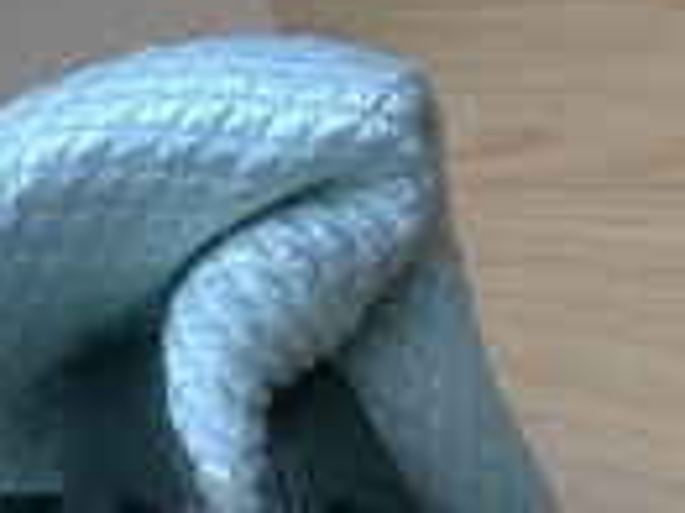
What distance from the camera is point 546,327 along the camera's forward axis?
0.751 ft

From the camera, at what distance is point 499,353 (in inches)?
8.94

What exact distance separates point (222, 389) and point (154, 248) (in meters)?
0.014

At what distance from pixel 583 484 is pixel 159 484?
0.133 meters

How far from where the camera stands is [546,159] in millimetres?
265

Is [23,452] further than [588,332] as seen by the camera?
No

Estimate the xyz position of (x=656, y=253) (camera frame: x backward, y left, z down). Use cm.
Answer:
(-23.6, -5.8, 0.0)

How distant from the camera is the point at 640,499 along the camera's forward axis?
0.196 m

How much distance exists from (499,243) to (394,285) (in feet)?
0.489

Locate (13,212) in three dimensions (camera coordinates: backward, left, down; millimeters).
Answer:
(-88, 26, -4)

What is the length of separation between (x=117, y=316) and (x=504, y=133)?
0.191 m

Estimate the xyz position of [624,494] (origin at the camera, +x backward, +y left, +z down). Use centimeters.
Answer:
(-19.7, -4.5, 3.9)

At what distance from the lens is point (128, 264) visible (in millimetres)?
93

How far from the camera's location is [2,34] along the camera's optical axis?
0.639 feet

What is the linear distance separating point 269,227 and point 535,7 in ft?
0.749

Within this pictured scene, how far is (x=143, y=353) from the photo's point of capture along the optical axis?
96mm

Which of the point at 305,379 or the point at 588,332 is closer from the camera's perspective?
the point at 305,379

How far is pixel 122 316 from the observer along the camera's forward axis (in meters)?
0.095

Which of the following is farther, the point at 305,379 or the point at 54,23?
the point at 54,23

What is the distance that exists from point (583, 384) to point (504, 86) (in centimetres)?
9.6

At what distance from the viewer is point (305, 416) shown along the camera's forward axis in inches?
3.61
